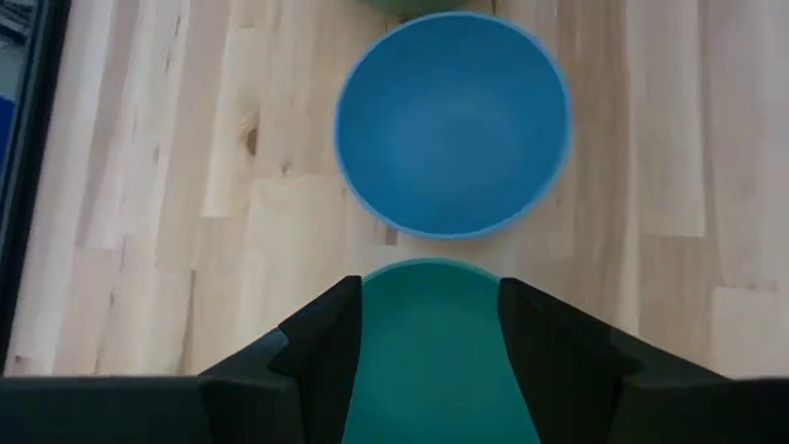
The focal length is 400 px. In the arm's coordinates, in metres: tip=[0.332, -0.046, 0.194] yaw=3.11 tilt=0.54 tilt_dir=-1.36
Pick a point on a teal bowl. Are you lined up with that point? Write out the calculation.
Teal bowl: at (437, 394)
Spot straight below the gripper: (448, 295)
Gap right in the image ≈ -0.011 m
Gap up in the image ≈ -0.069 m
Image right, in the arm's axes = (cos(yaw), sin(yaw)) = (cos(3.11), sin(3.11)) = (-1.000, 0.032)
Image up, in the arm's axes = (-sin(yaw), cos(yaw)) = (-0.032, -1.000)
Move = gap right × image right + gap up × image up = -0.011 × (-1.000, 0.032) + (-0.069) × (-0.032, -1.000) = (0.013, 0.069) m
Target = tip + move = (0.332, -0.046) + (0.013, 0.069) = (0.345, 0.023) m
Distance to move = √(0.013² + 0.069²) = 0.070 m
Lined up (within 0.02 m)? 0.070 ≥ 0.02, so no
